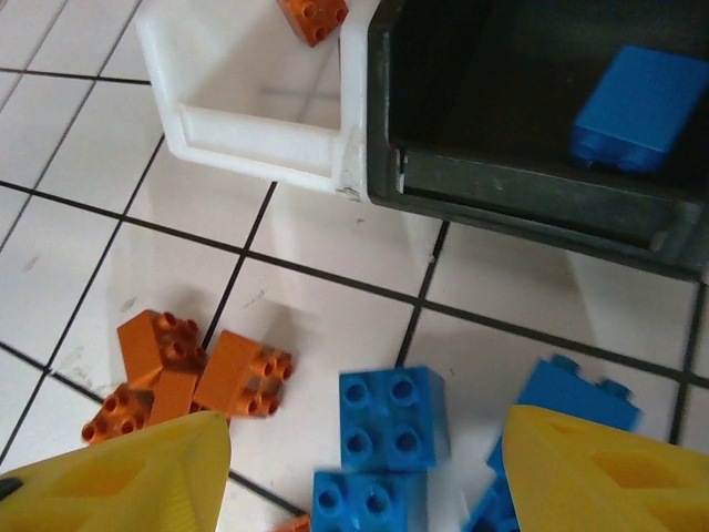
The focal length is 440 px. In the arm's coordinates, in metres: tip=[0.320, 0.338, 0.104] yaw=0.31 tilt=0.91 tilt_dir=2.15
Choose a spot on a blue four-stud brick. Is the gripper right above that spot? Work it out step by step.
Blue four-stud brick: at (393, 416)
Going straight down, the gripper lands at: (416, 439)
Error right in the picture ~ -0.007 m
Error up in the picture ~ 0.007 m
Picture right, in the arm's axes = (cos(yaw), sin(yaw)) = (cos(0.31), sin(0.31)) = (0.952, 0.305)
Picture up, in the arm's axes = (-sin(yaw), cos(yaw)) = (-0.305, 0.952)
Move = error right * picture right + error up * picture up = -0.007 * (0.952, 0.305) + 0.007 * (-0.305, 0.952) = (-0.009, 0.005) m
Goal = tip + move = (0.320, 0.338) + (-0.009, 0.005) = (0.311, 0.343) m
Distance to move = sqrt((-0.009)**2 + 0.005**2) = 0.010 m
Lined up (within 0.02 m)? 0.010 < 0.02, so yes
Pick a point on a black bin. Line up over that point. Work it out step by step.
Black bin: at (532, 194)
Going straight down, the gripper lands at: (416, 439)
Error right in the picture ~ 0.047 m
Error up in the picture ~ 0.078 m
Picture right, in the arm's axes = (cos(yaw), sin(yaw)) = (cos(0.31), sin(0.31)) = (0.952, 0.305)
Picture up, in the arm's axes = (-sin(yaw), cos(yaw)) = (-0.305, 0.952)
Move = error right * picture right + error up * picture up = 0.047 * (0.952, 0.305) + 0.078 * (-0.305, 0.952) = (0.021, 0.089) m
Goal = tip + move = (0.320, 0.338) + (0.021, 0.089) = (0.341, 0.427) m
Distance to move = sqrt(0.021**2 + 0.089**2) = 0.091 m
Lined up before the move (within 0.02 m)? 0.091 >= 0.02, so no
